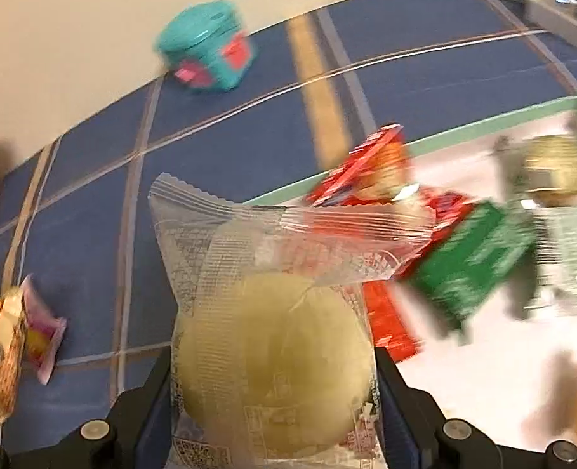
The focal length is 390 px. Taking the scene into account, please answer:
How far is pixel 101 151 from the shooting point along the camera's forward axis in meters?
0.45

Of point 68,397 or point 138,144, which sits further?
point 138,144

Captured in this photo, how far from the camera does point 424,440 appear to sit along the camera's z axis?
0.07 meters

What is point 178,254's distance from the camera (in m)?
0.11

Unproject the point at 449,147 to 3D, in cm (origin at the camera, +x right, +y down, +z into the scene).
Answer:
(11.5, -6.3, 25.8)

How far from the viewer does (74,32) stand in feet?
1.36

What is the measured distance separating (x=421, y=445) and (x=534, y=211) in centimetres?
19.3

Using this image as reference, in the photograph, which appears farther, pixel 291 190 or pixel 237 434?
pixel 291 190

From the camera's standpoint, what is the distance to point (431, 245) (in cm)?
22.2

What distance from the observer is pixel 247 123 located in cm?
36.7

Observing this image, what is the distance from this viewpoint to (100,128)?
489 mm

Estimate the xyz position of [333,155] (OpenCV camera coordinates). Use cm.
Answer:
(3.7, -6.5, 31.1)

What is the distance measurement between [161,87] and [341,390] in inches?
19.22

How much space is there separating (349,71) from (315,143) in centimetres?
9.5

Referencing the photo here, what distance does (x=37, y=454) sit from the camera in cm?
6.2

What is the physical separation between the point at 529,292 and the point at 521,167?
0.09 m

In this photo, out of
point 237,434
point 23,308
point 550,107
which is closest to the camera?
point 237,434
